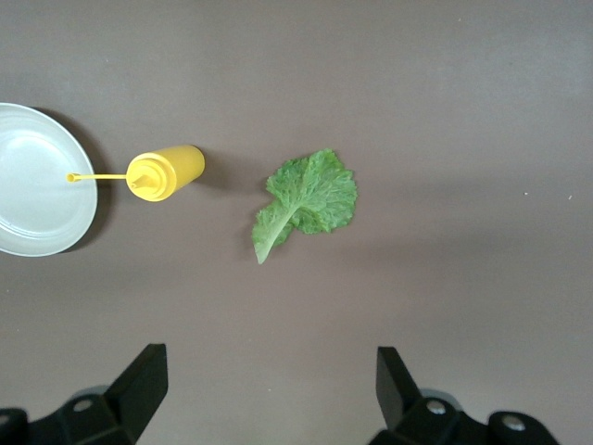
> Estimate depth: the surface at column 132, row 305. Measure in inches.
21.2 in
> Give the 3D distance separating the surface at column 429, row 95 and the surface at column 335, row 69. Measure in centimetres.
12.7 cm
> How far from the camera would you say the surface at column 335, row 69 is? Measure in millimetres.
456 mm
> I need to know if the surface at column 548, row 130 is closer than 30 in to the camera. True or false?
true
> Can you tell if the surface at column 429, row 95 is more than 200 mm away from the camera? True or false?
true
